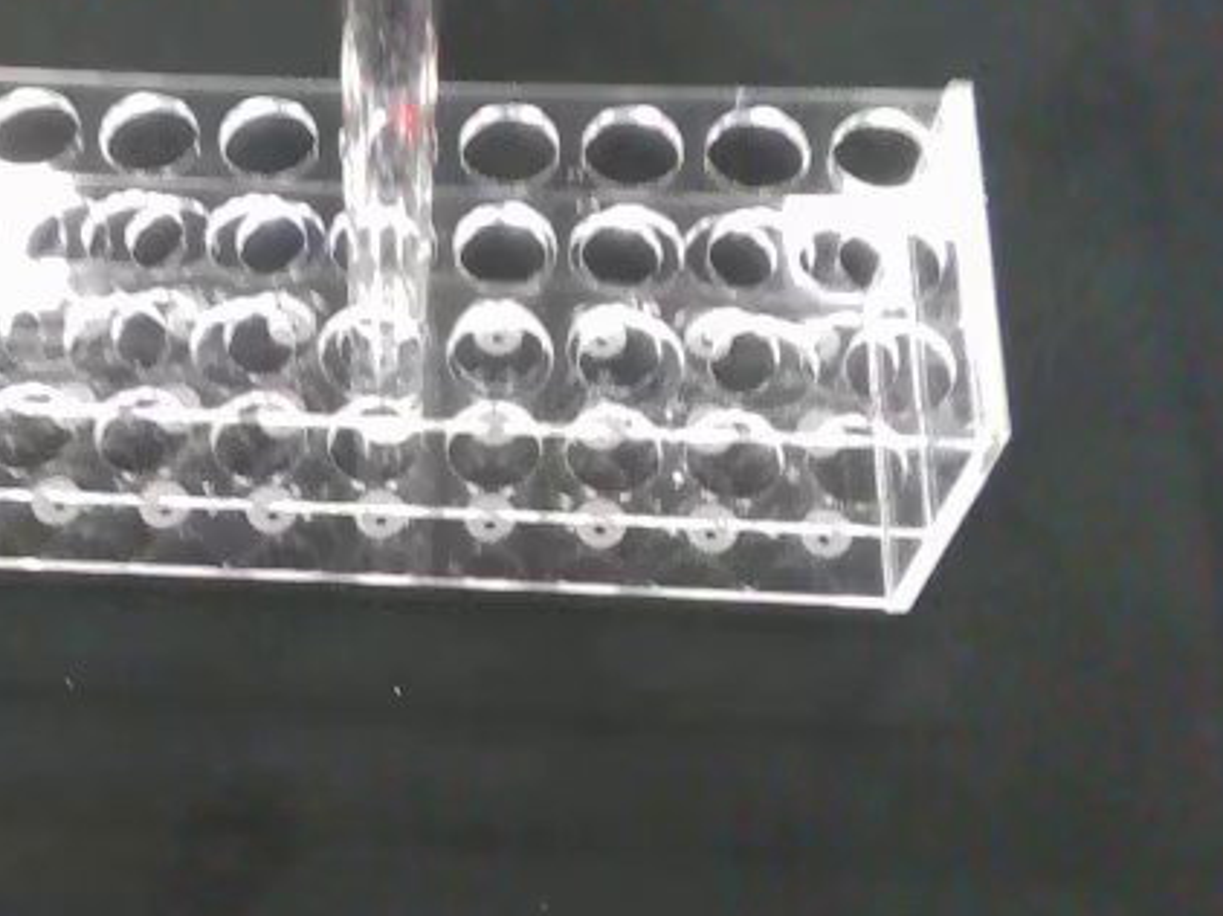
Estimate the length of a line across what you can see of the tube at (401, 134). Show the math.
Real span ≈ 1.6 cm
Endpoints: (343, 134), (436, 134)
Span in pixels = 436 - 343 = 93 px
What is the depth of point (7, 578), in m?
0.38
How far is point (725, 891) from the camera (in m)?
0.35
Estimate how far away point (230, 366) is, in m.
0.36
